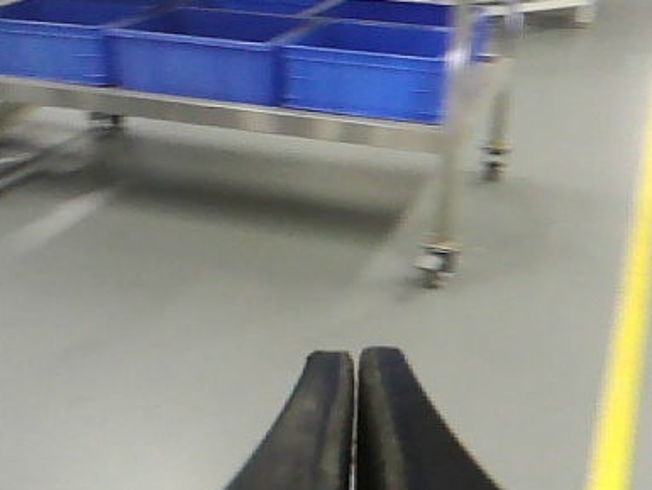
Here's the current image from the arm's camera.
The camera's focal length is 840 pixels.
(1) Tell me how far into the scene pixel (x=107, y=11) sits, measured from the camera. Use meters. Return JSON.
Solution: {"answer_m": 2.61}
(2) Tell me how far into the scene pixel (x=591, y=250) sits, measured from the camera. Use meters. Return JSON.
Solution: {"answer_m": 2.24}
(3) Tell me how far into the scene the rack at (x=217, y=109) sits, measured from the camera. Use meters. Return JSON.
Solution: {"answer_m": 2.12}
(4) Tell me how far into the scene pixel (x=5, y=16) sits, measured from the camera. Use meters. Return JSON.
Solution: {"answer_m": 2.50}
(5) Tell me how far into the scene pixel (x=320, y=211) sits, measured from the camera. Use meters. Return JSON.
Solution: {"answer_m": 2.48}
